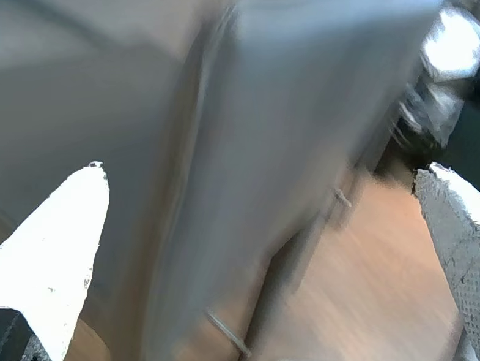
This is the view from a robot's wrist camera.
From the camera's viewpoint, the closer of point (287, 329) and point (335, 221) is point (287, 329).
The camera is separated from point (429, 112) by 159.1 cm.
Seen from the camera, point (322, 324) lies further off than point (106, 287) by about 79.4 cm.
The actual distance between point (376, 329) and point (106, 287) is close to 102.5 cm.
